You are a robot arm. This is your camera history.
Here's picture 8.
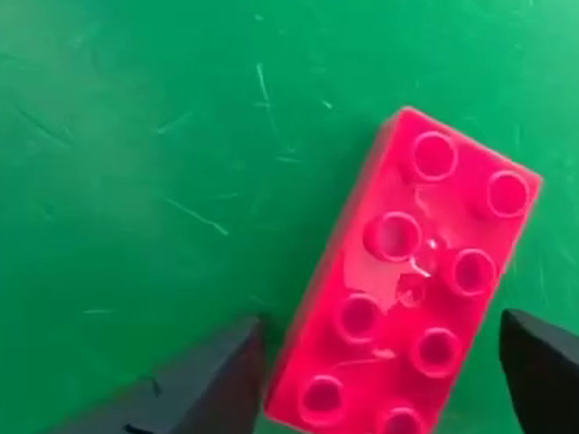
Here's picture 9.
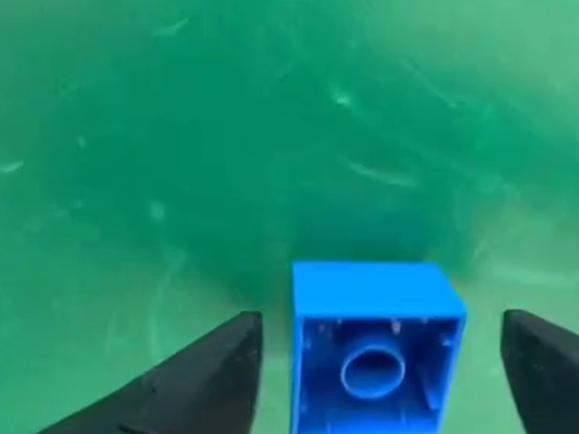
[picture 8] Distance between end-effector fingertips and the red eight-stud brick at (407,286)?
2.4 cm
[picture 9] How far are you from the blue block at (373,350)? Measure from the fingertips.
1.1 cm
